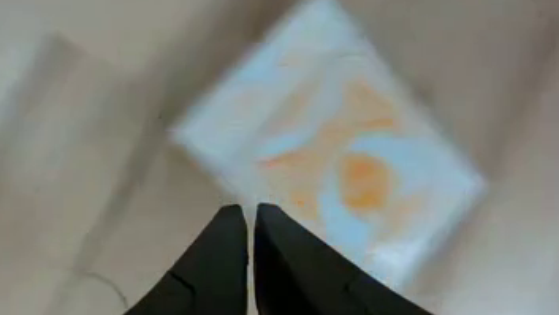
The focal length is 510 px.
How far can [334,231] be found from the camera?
17.6 cm

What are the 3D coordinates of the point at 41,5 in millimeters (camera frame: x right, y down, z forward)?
(-77, -49, 157)

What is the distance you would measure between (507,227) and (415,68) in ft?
0.25

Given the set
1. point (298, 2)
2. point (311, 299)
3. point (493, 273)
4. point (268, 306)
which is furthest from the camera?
point (493, 273)

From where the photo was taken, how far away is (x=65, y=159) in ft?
0.53

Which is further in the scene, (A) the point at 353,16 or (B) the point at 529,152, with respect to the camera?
(B) the point at 529,152

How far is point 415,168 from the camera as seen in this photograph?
0.610ft

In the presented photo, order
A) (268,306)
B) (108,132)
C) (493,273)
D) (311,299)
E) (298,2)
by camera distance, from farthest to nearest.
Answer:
1. (493,273)
2. (298,2)
3. (108,132)
4. (268,306)
5. (311,299)

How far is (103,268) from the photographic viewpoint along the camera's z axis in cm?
16.9

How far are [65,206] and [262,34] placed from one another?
90 mm

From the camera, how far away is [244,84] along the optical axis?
16.3 centimetres

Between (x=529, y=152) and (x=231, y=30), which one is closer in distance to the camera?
(x=231, y=30)

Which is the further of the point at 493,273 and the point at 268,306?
the point at 493,273

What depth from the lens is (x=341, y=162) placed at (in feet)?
0.57

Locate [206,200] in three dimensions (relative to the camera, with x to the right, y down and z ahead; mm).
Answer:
(-26, 15, 180)

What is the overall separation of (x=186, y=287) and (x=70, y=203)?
0.11 m

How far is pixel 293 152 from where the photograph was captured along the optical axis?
17.0cm

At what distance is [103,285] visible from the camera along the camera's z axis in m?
0.17

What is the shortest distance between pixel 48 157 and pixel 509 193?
18.1 centimetres

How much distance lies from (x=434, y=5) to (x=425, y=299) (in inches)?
4.54

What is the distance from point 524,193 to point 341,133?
9.8 centimetres

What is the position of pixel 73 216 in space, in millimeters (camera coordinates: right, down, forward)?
(-69, 20, 164)

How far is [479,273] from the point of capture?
0.22 metres
